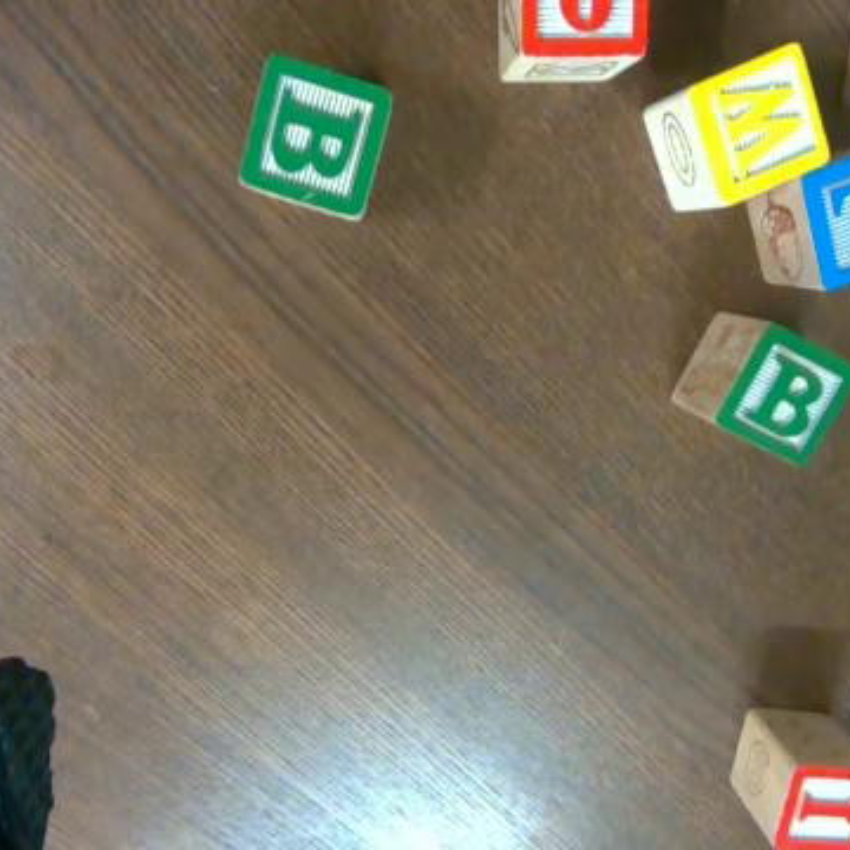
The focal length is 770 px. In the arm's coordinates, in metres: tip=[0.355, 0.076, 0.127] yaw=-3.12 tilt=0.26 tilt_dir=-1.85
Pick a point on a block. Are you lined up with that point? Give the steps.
Block: pixel (322, 114)
Spot straight below the gripper: (391, 445)
Gap right in the picture ≈ -0.017 m
Gap up in the picture ≈ 0.087 m
Picture right, in the arm's axes = (cos(yaw), sin(yaw)) = (cos(-3.12), sin(-3.12)) = (-1.000, -0.022)
Picture up, in the arm's axes = (-sin(yaw), cos(yaw)) = (0.022, -1.000)
Move = gap right × picture right + gap up × picture up = -0.017 × (-1.000, -0.022) + 0.087 × (0.022, -1.000) = (0.019, -0.087) m
New position = tip + move = (0.355, 0.076) + (0.019, -0.087) = (0.374, -0.011) m
Length of the move = √(0.019² + (-0.087)²) = 0.089 m
Lined up (within 0.02 m)? 0.089 ≥ 0.02, so no
